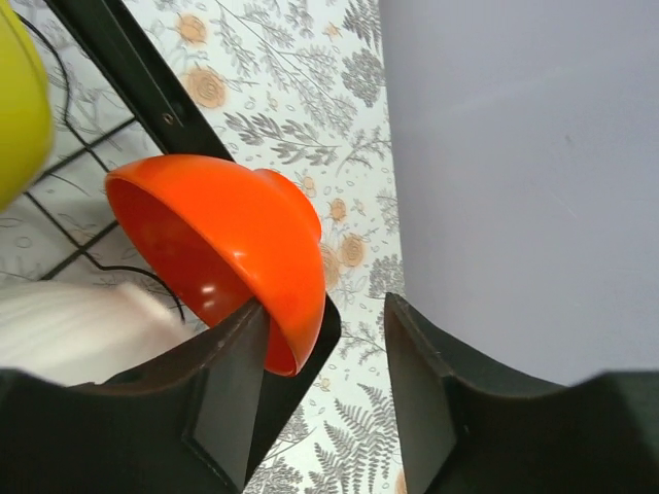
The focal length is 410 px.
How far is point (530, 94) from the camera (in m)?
0.356
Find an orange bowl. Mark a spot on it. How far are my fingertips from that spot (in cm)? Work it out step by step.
Where the fingertips would meet: pixel (326, 303), depth ≈ 14.9 cm
Orange bowl: pixel (228, 232), depth ≈ 12.5 cm
Forward = object depth - fingertip depth = 12.5 - 14.9 = -2.4 cm
Right of the fingertips ≈ -3.0 cm
Down from the fingertips ≈ -2.5 cm
Straight-line distance = √(forward² + right² + down²) = √((-2.4)² + (-3.0)² + (-2.5)²) = 4.6 cm
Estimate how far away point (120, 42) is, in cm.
18.0
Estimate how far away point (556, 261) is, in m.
0.346
